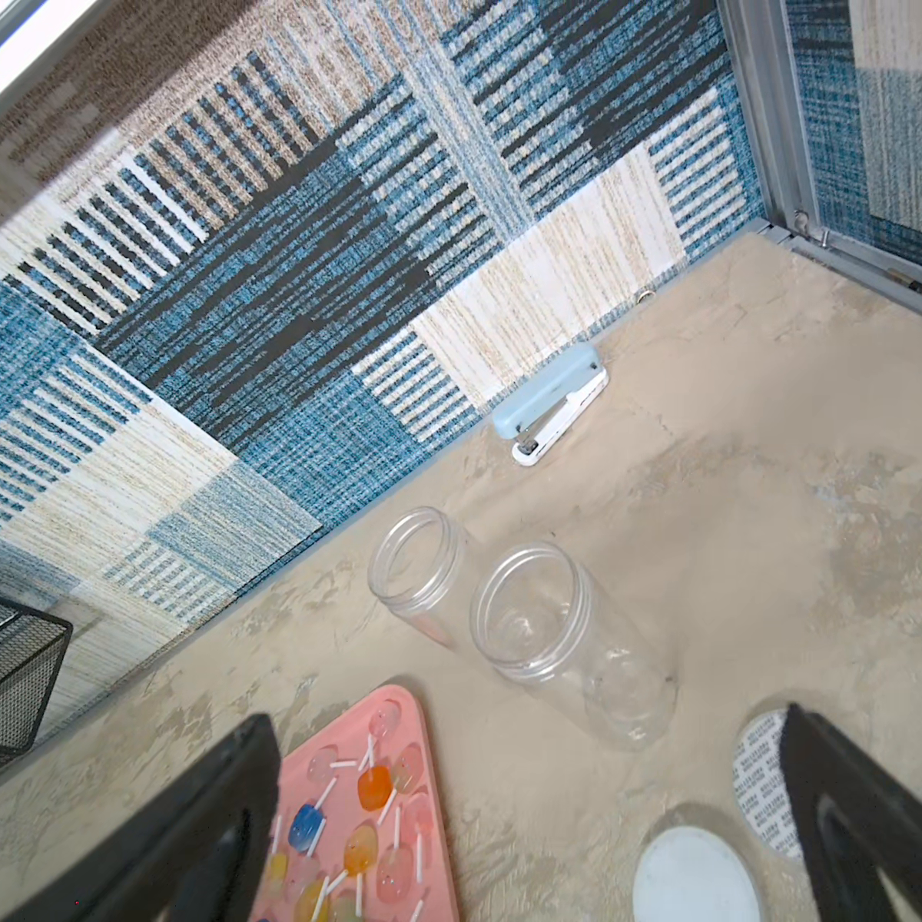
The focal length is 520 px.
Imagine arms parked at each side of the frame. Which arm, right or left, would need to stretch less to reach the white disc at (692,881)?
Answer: right
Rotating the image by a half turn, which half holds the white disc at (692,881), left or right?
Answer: left
